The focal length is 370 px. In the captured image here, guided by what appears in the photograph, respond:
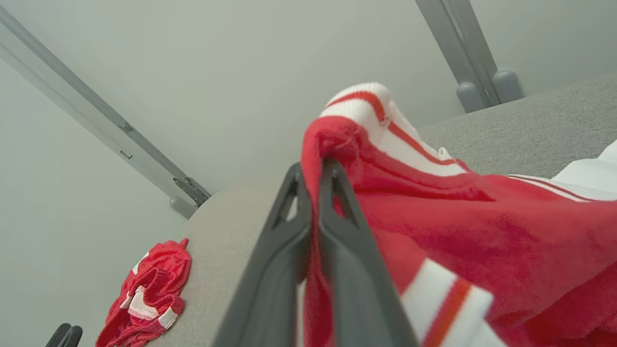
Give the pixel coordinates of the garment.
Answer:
(575, 250)

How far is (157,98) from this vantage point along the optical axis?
1.043m

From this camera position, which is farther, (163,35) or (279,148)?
(279,148)

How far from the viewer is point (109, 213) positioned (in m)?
1.044

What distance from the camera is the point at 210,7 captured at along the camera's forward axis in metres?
0.764

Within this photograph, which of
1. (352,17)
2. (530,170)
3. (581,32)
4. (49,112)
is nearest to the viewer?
(530,170)

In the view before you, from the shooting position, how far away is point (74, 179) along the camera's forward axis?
0.986 meters

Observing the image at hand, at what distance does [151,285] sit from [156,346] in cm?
8.9

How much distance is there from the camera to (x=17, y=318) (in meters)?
0.849

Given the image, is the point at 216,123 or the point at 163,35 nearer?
the point at 163,35

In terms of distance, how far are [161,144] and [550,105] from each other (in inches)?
42.76

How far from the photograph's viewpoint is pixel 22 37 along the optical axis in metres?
0.928

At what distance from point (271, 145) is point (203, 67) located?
0.271 metres

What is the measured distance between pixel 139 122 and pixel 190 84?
309 mm

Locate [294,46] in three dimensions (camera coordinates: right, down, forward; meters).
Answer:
(-0.027, -0.264, 0.762)

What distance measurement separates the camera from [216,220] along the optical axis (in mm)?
619

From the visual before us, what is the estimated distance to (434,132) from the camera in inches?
18.65

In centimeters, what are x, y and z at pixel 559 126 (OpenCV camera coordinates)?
(25.2, -4.7, 37.3)
